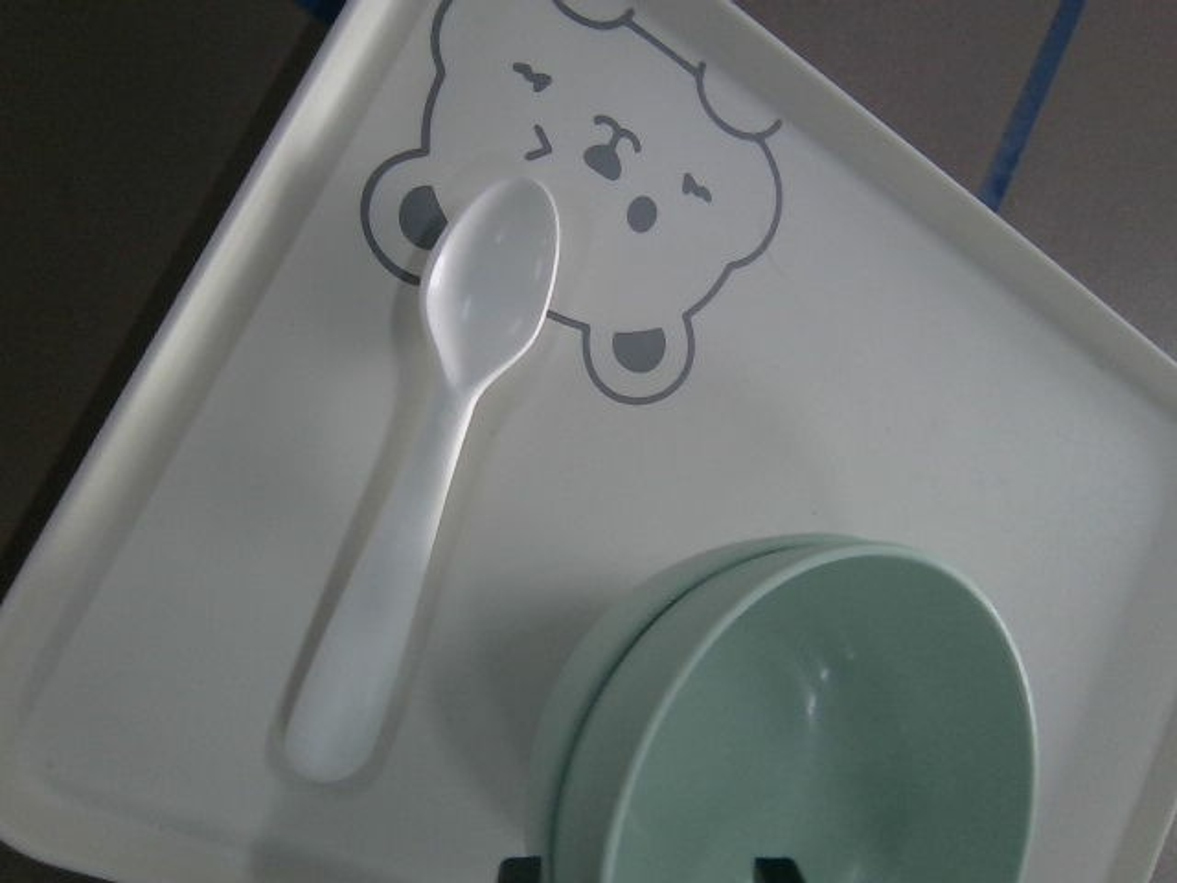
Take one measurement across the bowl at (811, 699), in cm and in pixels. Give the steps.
Real size ~ 11.7 cm
Edge pixels: (547, 710), (1028, 710)
Size in pixels = 1028 - 547 = 481 px
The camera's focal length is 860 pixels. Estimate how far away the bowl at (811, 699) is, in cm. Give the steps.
Distance = focal length * real size / size in pixels = 860 * 11.7 / 481 = 20.9 cm
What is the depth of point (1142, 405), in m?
0.32
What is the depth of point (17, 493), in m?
0.19
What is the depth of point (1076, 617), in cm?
31.0
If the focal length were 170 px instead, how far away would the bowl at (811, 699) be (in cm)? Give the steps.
Distance = focal length * real size / size in pixels = 170 * 11.7 / 481 = 4.1 cm
